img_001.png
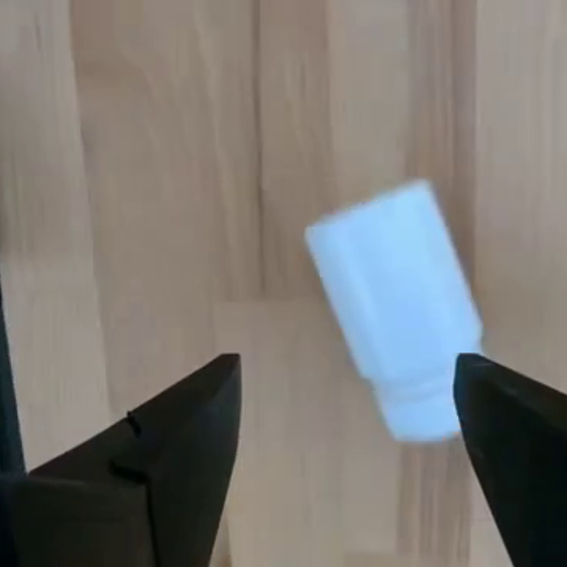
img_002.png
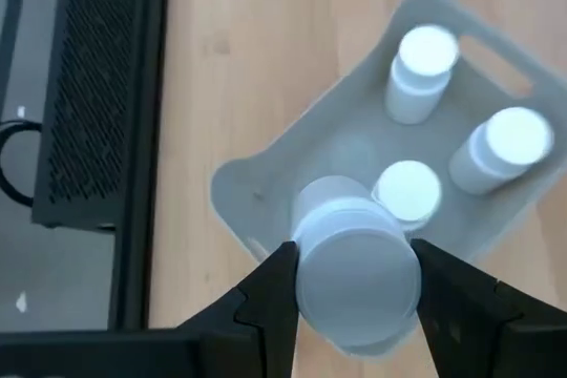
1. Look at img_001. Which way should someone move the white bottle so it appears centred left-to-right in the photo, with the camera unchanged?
Left
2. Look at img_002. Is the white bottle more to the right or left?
Right
